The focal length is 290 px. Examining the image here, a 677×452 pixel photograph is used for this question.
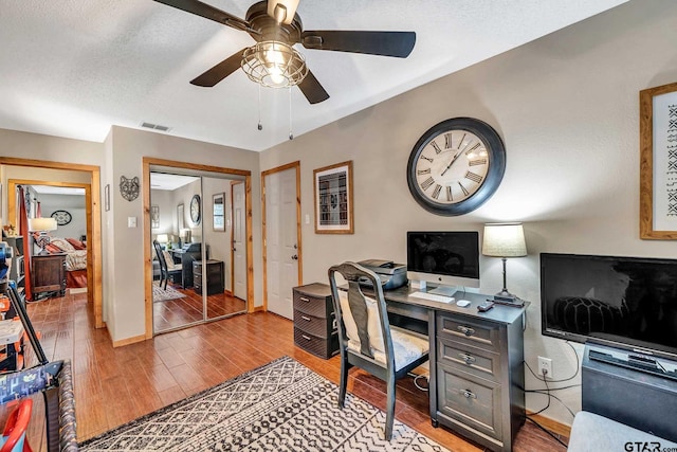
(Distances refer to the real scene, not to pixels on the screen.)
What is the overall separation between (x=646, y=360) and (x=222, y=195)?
4656 mm

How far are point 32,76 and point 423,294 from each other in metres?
3.42

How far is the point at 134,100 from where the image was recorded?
2668 mm

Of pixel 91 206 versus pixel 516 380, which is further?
pixel 91 206

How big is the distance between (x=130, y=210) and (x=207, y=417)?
8.20 feet

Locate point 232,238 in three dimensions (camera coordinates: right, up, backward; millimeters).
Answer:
(-1676, -200, -4582)

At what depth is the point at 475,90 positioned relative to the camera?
7.18ft

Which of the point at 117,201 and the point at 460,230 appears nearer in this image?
the point at 460,230

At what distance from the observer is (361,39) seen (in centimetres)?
141

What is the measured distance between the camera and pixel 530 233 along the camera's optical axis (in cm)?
195

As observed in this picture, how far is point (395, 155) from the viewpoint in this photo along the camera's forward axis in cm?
272

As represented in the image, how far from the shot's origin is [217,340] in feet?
11.0

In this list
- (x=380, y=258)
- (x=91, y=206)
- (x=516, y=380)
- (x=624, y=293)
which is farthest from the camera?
(x=91, y=206)

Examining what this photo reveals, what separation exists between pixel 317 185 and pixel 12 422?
2.99 m

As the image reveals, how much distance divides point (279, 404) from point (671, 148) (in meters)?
2.81

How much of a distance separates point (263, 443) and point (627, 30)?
3.18 m

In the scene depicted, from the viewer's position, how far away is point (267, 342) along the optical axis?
326cm

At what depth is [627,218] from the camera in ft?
5.32

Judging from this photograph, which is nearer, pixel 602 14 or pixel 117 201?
pixel 602 14

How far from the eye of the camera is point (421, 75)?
238cm

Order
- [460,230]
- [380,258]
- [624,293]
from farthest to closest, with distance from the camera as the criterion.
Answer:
[380,258] → [460,230] → [624,293]

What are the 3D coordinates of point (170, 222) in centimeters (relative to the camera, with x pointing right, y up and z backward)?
(-262, 5, -454)

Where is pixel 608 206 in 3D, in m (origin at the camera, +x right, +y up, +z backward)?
(1.56, 0.11, -1.68)
